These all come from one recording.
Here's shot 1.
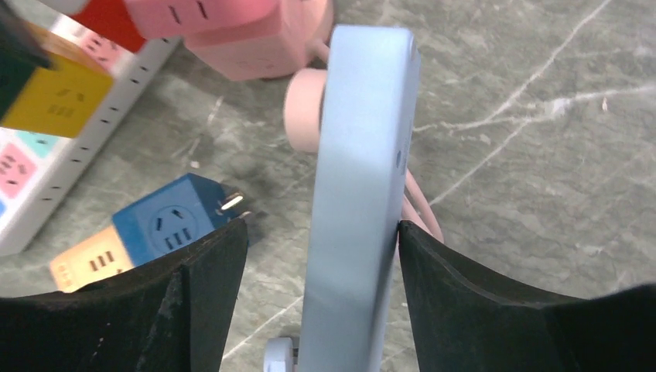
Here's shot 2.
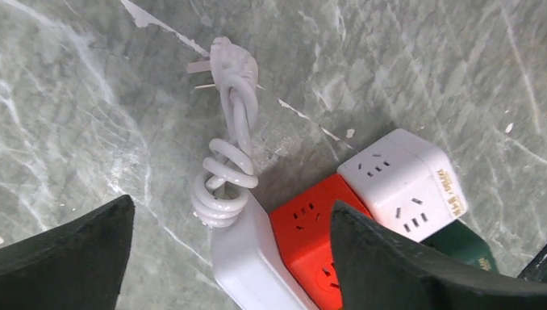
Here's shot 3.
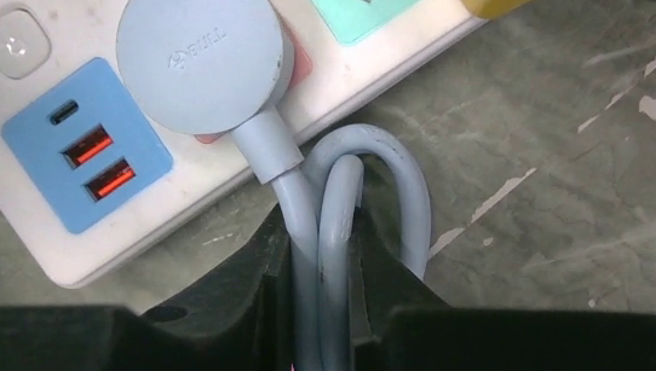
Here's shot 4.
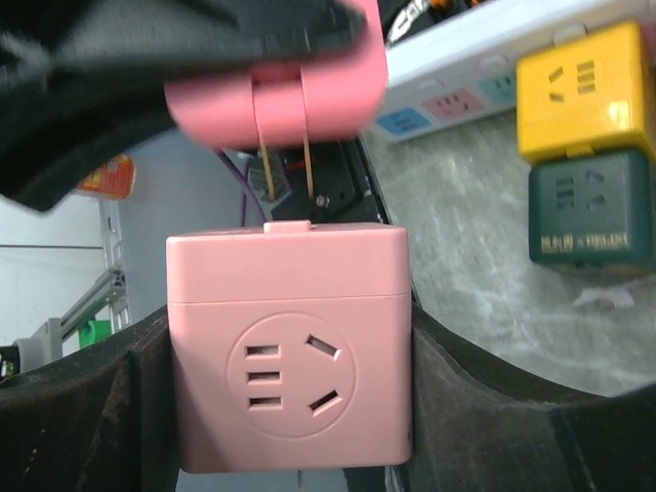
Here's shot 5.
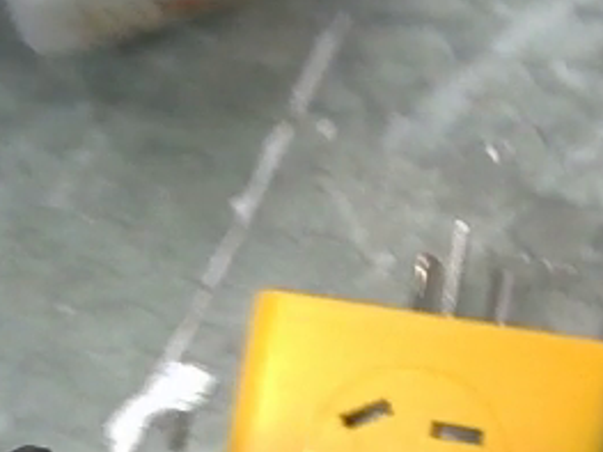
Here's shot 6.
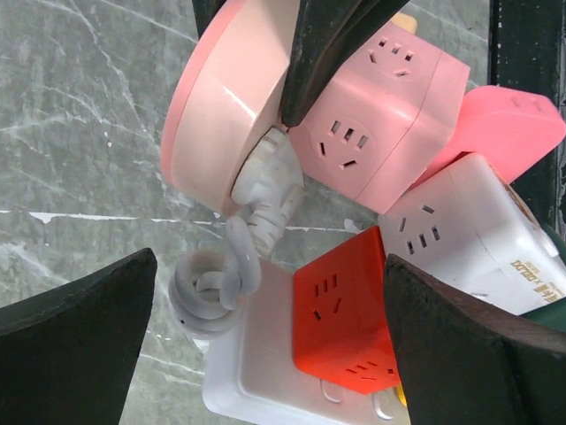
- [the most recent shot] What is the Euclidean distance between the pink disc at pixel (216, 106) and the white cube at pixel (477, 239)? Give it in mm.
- 109 mm
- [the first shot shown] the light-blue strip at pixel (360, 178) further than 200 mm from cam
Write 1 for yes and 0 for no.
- 0
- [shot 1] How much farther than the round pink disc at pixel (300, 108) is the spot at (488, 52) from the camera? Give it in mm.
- 124 mm
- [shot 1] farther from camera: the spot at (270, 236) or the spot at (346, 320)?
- The spot at (270, 236)
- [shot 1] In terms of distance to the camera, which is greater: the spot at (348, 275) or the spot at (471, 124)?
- The spot at (471, 124)
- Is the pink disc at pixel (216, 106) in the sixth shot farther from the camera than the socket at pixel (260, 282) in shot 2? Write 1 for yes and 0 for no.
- 0
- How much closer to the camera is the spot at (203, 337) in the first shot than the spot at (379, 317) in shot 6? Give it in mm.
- 61 mm
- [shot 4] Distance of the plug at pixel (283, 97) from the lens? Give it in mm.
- 127 mm
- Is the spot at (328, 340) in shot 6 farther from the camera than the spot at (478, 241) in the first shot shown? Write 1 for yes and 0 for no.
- 0
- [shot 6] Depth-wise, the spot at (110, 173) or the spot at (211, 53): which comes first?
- The spot at (211, 53)
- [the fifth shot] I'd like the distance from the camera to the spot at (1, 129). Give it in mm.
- 242 mm
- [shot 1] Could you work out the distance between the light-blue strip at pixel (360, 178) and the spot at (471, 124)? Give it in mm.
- 169 mm
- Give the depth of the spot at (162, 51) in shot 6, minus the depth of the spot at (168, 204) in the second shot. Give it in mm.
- 124 mm
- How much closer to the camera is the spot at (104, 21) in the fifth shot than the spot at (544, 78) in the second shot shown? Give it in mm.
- 103 mm
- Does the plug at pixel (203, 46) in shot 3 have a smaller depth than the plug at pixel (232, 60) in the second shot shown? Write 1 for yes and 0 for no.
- 1
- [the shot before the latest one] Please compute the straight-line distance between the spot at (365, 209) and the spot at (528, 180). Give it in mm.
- 35 mm
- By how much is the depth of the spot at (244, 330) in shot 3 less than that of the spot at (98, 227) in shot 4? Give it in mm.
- 2391 mm
